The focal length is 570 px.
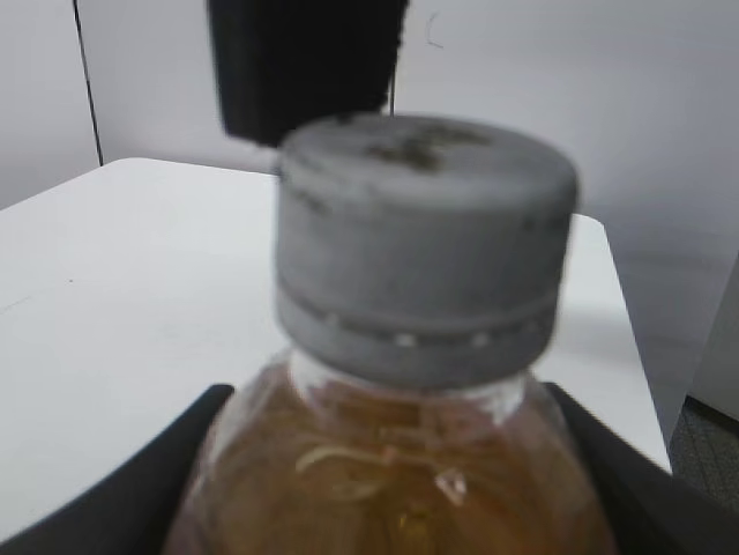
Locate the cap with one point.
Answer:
[426, 243]

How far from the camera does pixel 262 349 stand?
371 millimetres

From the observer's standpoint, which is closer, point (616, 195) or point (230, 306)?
point (230, 306)

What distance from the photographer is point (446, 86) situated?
2.035 feet

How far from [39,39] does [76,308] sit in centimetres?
34.4

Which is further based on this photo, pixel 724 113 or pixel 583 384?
pixel 724 113

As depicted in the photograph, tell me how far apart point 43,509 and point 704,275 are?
2.126 ft

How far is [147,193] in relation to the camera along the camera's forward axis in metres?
0.61

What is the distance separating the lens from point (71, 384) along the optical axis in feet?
1.10

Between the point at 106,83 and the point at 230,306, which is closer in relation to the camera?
the point at 230,306

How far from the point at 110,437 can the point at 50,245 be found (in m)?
0.26

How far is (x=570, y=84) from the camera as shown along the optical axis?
1.920ft

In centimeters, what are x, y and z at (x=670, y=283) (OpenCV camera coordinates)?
(34.0, 2.9, 64.8)

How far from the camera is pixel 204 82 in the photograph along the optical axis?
64.7 cm

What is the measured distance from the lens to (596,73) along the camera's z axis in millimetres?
574

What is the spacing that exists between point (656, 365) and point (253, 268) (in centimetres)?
51.5

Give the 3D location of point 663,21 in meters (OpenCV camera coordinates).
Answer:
(0.276, -0.223, 0.539)

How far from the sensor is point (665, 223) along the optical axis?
618mm
